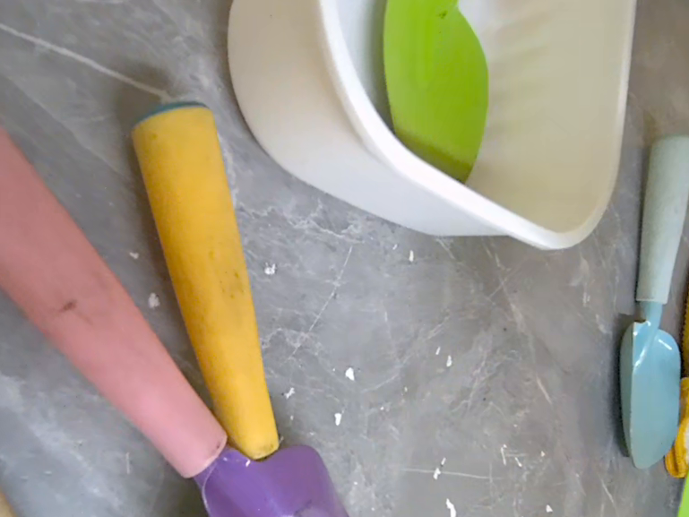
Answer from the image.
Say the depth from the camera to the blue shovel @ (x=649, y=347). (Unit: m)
0.392

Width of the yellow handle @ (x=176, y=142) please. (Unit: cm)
2.2

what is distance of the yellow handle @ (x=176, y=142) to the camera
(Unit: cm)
17.1

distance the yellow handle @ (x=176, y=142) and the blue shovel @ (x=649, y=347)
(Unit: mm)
358

